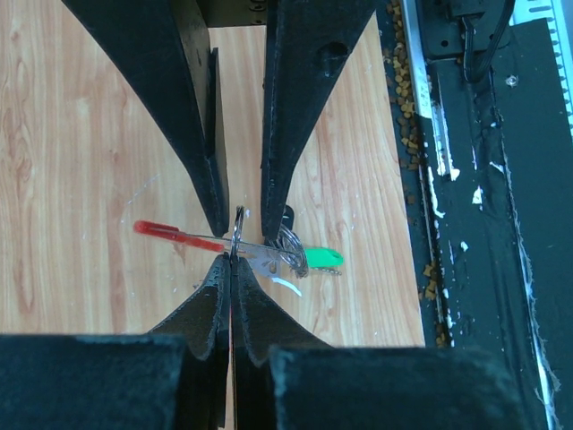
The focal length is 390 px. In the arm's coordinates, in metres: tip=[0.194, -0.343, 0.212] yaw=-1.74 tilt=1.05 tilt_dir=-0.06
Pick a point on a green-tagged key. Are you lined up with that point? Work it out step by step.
Green-tagged key: pixel (324, 257)
Spot straight below the gripper: (271, 271)
Error right in the picture ≈ 0.045 m
Error up in the picture ≈ 0.012 m
Picture right, in the arm's axes = (cos(yaw), sin(yaw)) = (cos(-1.74), sin(-1.74)) = (-0.168, -0.986)
Picture up, in the arm's axes = (-sin(yaw), cos(yaw)) = (0.986, -0.168)
Move = error right × picture right + error up × picture up = 0.045 × (-0.168, -0.986) + 0.012 × (0.986, -0.168) = (0.004, -0.046) m
Goal = tip + move = (0.194, -0.343) + (0.004, -0.046) = (0.198, -0.389) m
Length of the move = √(0.004² + (-0.046)²) = 0.046 m
Lined up (within 0.02 m)? 0.046 ≥ 0.02, so no
